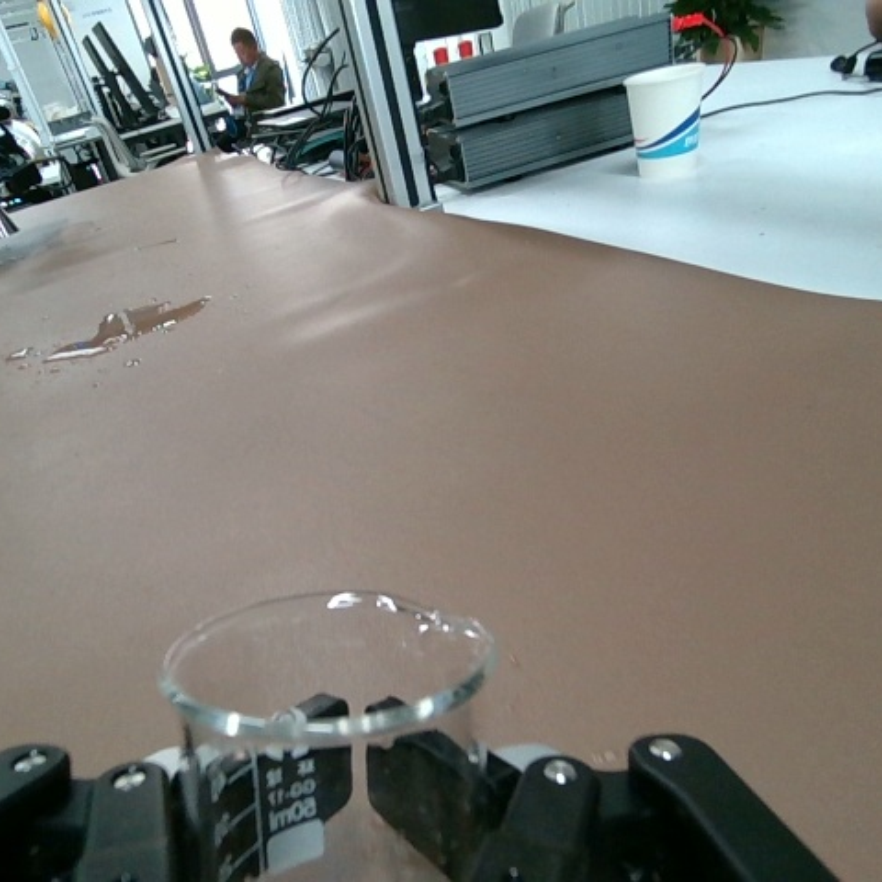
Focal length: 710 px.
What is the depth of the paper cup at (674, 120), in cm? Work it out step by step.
Real span ≈ 5.7 cm
Opposite edges: (633, 120), (699, 120)
Apparent span = 699 - 633 = 66 px
Depth = focal length · real span / apparent span = 710 · 5.7 / 66 = 61.3 cm
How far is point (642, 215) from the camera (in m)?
0.566
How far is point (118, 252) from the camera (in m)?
0.879
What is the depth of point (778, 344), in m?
0.325
